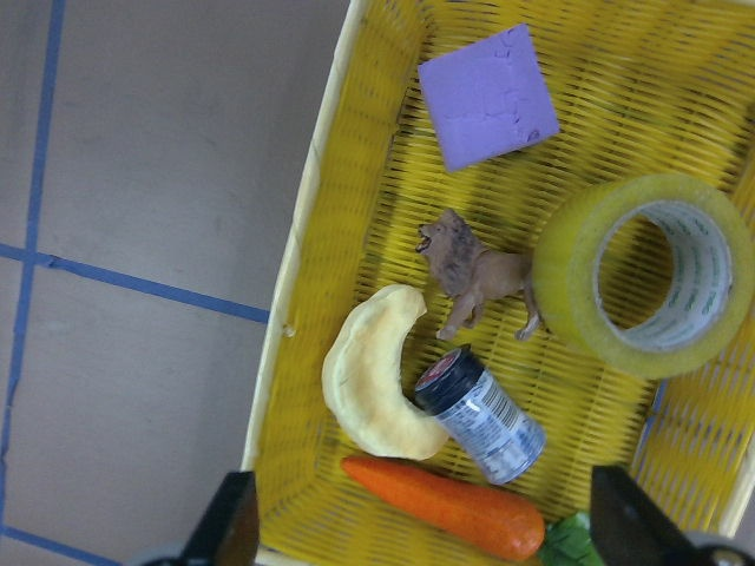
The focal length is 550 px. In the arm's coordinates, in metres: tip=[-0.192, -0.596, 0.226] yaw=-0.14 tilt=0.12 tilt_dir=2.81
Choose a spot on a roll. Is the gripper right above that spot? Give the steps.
Roll: at (703, 309)
Going straight down, the gripper lands at: (438, 342)
Error right in the image: about 0.152 m
Error up in the image: about 0.028 m
Image right, in the arm's axes = (cos(yaw), sin(yaw)) = (cos(-0.14), sin(-0.14)) = (0.990, -0.140)
Image up, in the arm's axes = (-sin(yaw), cos(yaw)) = (0.140, 0.990)
Move = error right * image right + error up * image up = 0.152 * (0.990, -0.140) + 0.028 * (0.140, 0.990) = (0.154, 0.006) m
New position = tip + move = (-0.192, -0.596) + (0.154, 0.006) = (-0.038, -0.590) m
Distance to move = sqrt(0.154^2 + 0.006^2) = 0.154 m
Lined up (within 0.02 m)? 0.154 >= 0.02, so no
